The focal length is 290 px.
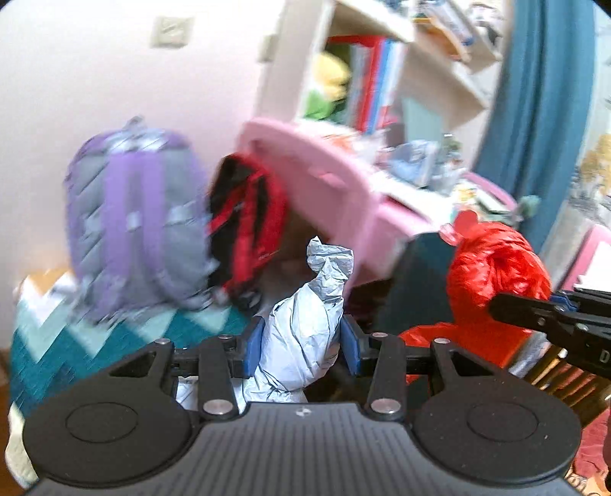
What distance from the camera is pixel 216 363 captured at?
0.080 metres

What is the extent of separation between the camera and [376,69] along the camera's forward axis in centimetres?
60.6

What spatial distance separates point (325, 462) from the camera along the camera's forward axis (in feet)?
0.140

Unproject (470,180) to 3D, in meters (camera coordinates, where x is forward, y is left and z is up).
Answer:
(1.265, -0.866, 0.383)

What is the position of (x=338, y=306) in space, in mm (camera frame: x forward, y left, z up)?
(136, -17, -25)

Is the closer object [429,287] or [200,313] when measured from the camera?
[429,287]

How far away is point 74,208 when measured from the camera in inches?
18.68

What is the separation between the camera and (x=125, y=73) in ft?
1.567

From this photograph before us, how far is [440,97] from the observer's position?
3.599 ft

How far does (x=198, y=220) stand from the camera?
64.5 cm

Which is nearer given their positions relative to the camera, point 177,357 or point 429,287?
point 177,357

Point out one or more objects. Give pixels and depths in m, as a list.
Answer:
- grey bag (305, 316): 0.131 m

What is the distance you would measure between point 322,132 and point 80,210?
0.557 meters

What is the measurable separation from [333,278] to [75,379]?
22.14 inches

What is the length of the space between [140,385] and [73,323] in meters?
0.650

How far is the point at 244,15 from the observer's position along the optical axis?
0.546m

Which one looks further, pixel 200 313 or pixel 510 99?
pixel 510 99

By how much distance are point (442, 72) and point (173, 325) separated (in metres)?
1.252
